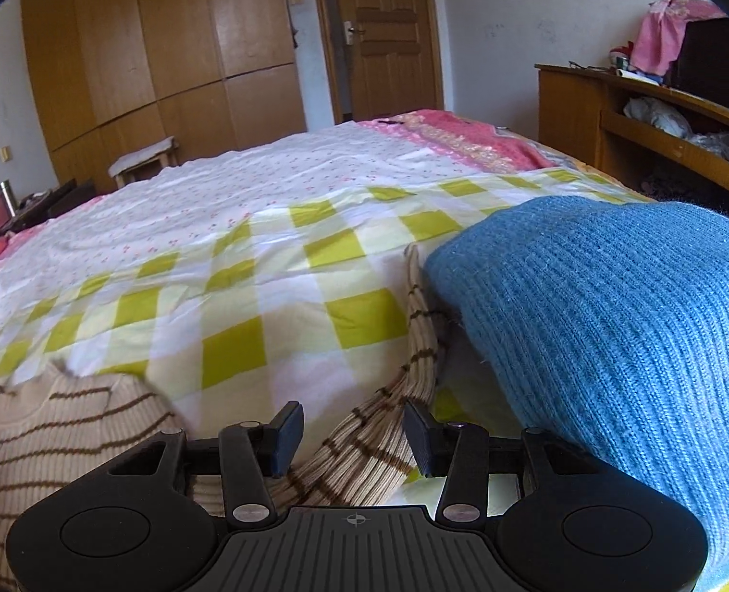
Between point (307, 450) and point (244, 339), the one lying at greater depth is point (244, 339).
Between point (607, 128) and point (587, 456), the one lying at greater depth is point (607, 128).
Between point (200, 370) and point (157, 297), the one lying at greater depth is point (157, 297).
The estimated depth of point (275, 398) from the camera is 21.8 centimeters.
